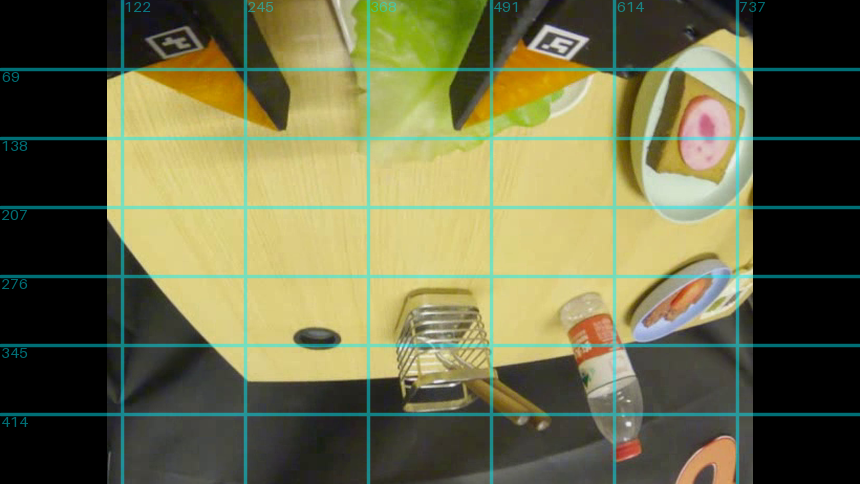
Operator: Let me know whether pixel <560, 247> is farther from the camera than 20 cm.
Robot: Yes
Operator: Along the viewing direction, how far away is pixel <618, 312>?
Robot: Roughly 45 cm
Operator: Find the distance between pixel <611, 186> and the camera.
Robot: Roughly 26 cm
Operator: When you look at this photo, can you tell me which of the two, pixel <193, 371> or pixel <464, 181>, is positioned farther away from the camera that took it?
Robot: Pixel <193, 371>
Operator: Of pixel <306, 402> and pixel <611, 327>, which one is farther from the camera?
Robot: Pixel <306, 402>
